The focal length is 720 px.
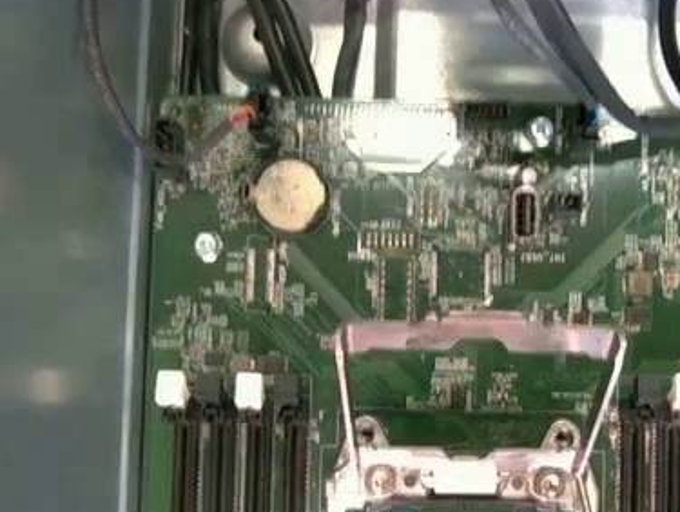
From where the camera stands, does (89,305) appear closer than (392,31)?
Yes

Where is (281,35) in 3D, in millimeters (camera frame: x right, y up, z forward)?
(-17, 67, 232)

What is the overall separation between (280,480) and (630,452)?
9.8cm

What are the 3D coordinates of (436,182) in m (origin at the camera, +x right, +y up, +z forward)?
(0.028, 0.021, 0.209)

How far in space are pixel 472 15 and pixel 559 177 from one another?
6.2cm

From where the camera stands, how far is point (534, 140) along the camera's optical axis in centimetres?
20.7

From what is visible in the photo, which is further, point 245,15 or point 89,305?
point 245,15

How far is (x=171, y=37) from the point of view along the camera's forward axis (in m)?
0.233

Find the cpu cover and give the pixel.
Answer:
(479, 334)

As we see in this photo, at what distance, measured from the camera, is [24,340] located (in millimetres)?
153

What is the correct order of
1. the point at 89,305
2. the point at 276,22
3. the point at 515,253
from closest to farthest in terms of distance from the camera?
1. the point at 89,305
2. the point at 515,253
3. the point at 276,22

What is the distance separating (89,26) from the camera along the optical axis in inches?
7.09

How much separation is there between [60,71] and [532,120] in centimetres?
12.2

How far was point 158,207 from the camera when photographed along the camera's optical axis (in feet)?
0.710

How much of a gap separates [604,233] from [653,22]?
2.90 inches

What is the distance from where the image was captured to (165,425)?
204 mm

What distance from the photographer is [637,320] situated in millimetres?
196

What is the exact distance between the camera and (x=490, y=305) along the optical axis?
0.200m
